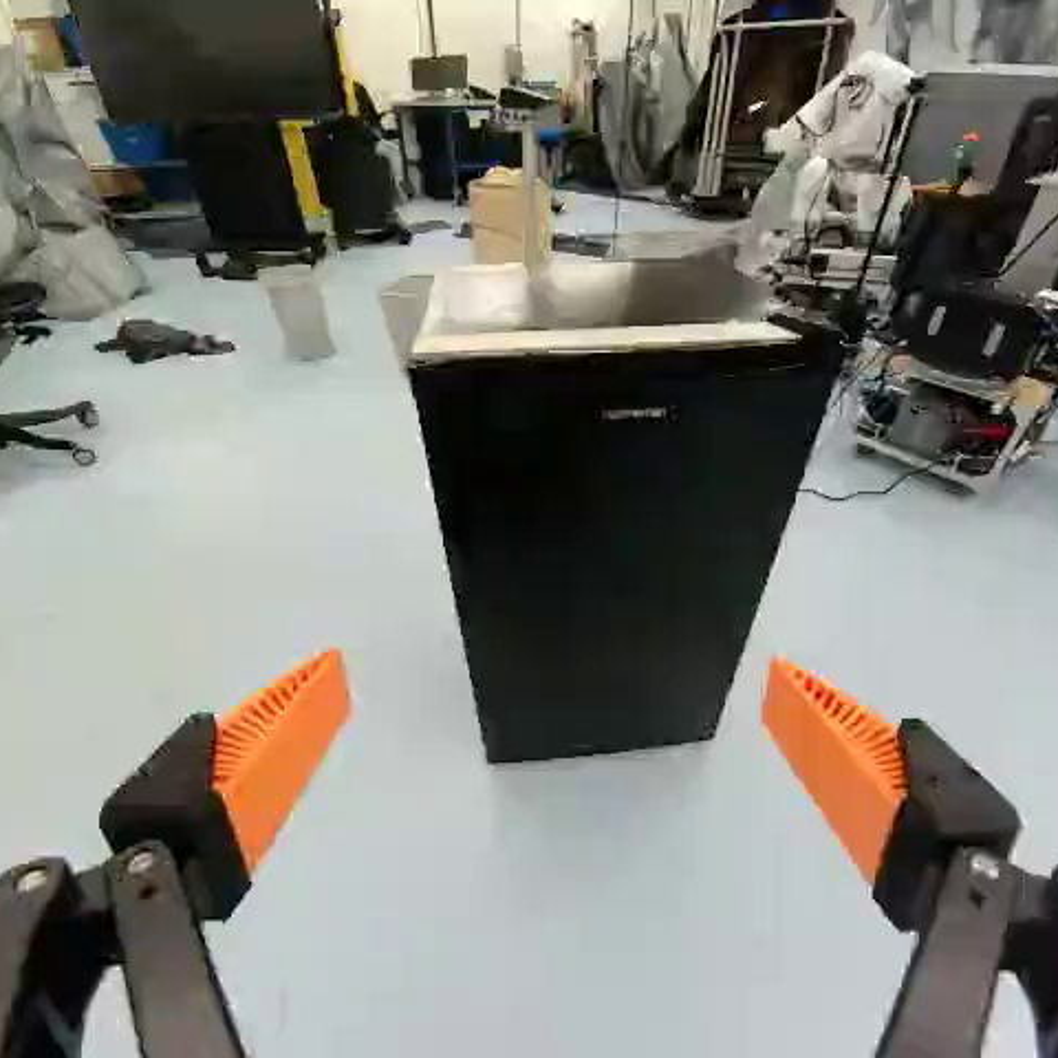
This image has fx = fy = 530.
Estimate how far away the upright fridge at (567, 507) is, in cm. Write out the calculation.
True span ≈ 45.6 cm
Edge pixels: (439, 520), (798, 484)
Span in pixels = √((798 - 439)² + (520 - 484)²) = 361 px
Distance = focal length × true span / span in pixels = 530 × 45.6 / 361 = 66.9 cm
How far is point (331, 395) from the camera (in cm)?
233.6
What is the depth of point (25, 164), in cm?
276.7
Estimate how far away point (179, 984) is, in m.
0.081
